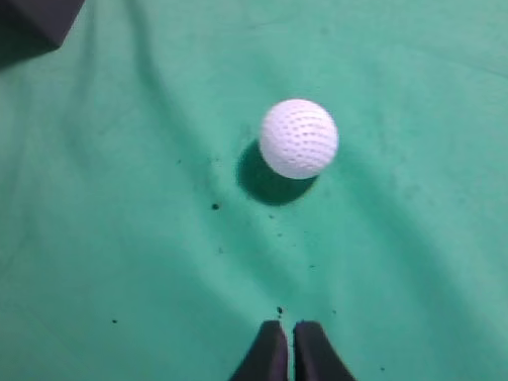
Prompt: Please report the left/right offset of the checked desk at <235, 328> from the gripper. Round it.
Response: No checked desk in view.

